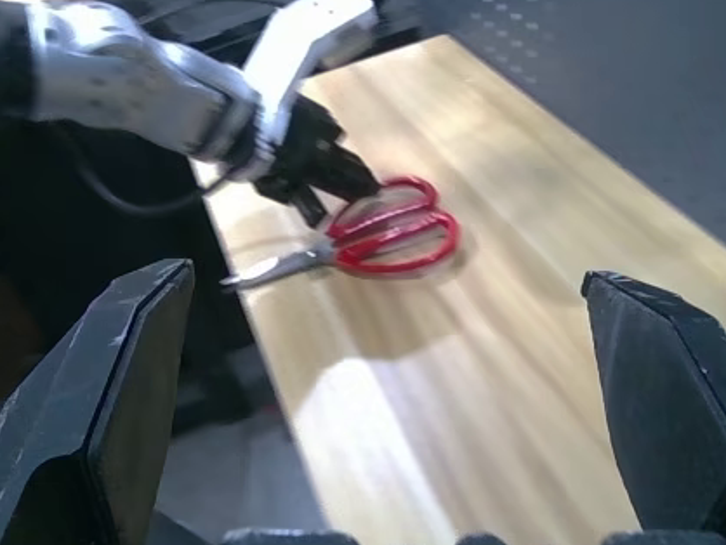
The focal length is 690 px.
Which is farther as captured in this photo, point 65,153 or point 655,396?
point 65,153

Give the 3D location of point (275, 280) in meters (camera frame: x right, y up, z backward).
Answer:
(-0.061, -0.005, -0.473)

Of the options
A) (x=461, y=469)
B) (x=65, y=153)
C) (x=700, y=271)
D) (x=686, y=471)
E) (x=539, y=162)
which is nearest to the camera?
(x=686, y=471)

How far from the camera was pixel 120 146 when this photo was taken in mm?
755

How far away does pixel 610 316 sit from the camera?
0.381ft

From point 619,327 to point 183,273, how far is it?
74 mm

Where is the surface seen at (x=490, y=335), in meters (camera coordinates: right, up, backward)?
(0.075, -0.037, -0.413)

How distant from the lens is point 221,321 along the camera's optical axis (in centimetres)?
120.0

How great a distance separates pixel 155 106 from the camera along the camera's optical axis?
1.188 ft

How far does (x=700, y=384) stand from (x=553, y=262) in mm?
370

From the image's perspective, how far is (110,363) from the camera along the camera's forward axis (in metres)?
0.091

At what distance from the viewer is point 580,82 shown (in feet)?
1.712

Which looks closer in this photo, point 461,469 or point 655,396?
point 655,396

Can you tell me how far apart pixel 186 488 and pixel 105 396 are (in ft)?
3.507

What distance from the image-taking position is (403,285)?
45.4cm

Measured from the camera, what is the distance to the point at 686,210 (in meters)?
0.463

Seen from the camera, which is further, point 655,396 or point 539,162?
point 539,162

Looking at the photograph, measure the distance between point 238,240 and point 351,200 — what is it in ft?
0.297

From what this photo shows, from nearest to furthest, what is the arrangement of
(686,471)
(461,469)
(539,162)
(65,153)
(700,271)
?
(686,471) → (461,469) → (700,271) → (539,162) → (65,153)

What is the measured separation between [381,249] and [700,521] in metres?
0.397

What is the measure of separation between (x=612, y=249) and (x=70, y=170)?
0.673 metres

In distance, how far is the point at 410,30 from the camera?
40.00 inches

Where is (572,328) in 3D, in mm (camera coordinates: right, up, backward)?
(122, -33, -408)
